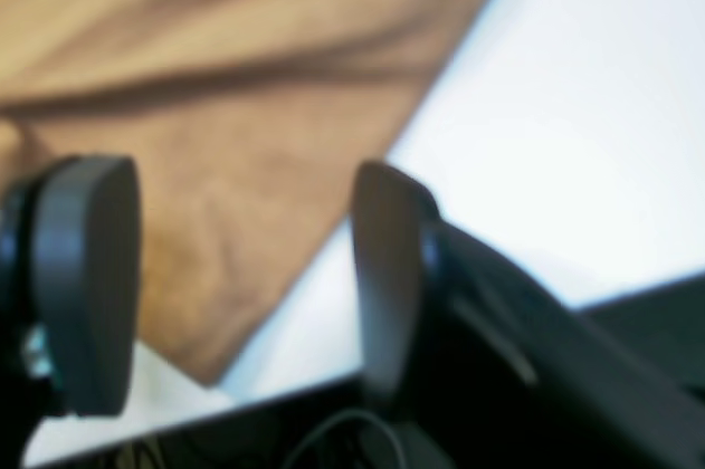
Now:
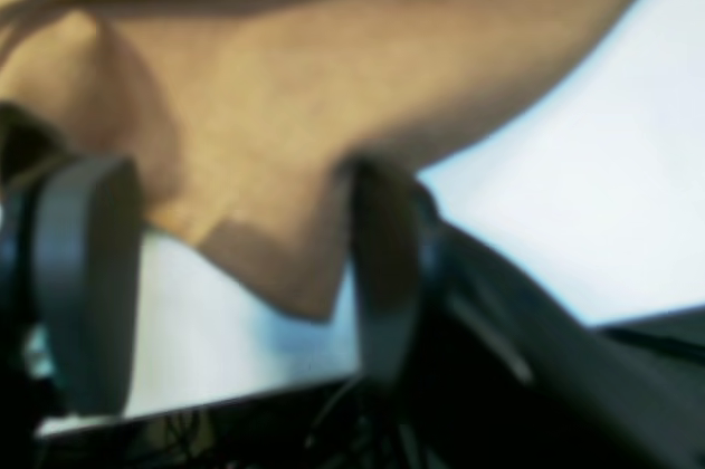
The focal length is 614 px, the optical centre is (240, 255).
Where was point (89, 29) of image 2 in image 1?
[12, 134]
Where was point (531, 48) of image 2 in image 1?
[349, 143]
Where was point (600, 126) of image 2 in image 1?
hidden
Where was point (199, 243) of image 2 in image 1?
hidden
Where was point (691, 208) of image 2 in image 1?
hidden
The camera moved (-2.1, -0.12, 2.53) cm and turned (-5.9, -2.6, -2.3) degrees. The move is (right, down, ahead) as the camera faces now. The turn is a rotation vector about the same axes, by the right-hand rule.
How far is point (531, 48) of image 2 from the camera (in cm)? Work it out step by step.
In image 1: (349, 143)
Lens distortion: small
Corrected for the turn = (349, 143) rotated by (5.9, 2.6, 2.3) degrees = (387, 80)
Disparity in x = 387 - 531 = -144 px
Pixels from centre = 387 - 240 = 147 px
Depth = (focal length * move right - pixels from centre * move ahead) / disparity = (614 * (-2.1) - 147 * 2.53) / (-144) = (-1289.4 - 371.91) / (-144) = -1661.31 / (-144) = 11.5 cm
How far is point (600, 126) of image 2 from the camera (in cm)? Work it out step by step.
In image 1: hidden, so can't triangulate
Depth ~ 11.1 cm
